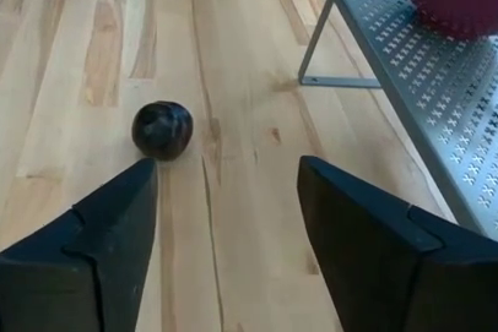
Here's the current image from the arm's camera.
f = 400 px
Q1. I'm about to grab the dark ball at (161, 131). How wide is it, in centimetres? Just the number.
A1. 5.6

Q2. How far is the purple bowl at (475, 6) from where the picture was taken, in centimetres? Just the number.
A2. 30.3

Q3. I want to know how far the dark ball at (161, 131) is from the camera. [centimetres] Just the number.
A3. 36.2

